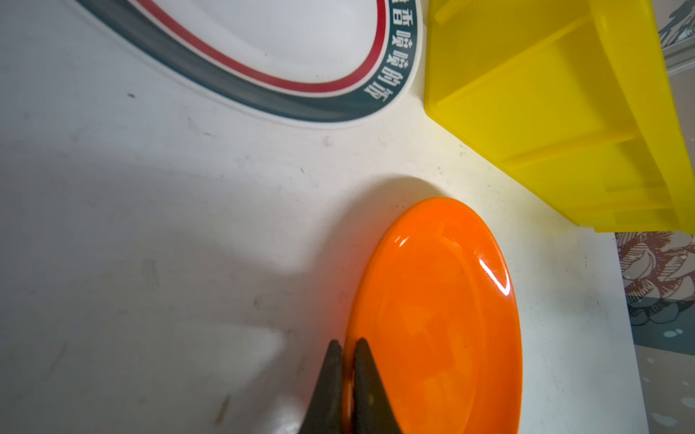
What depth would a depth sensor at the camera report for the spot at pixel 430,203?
12.8 centimetres
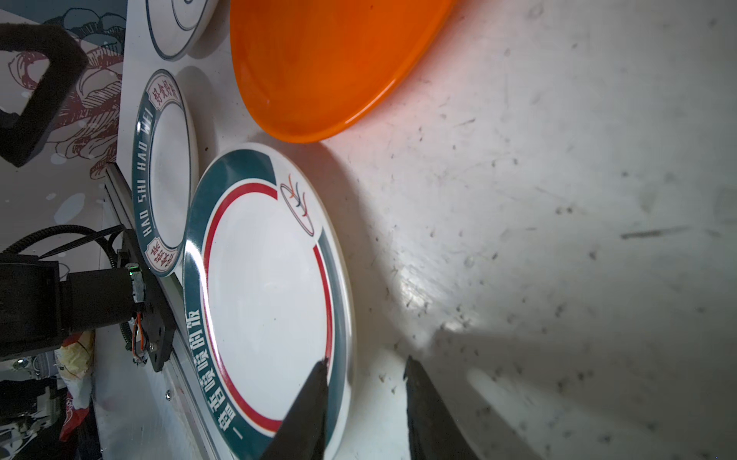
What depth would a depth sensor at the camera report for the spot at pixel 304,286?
13.9 centimetres
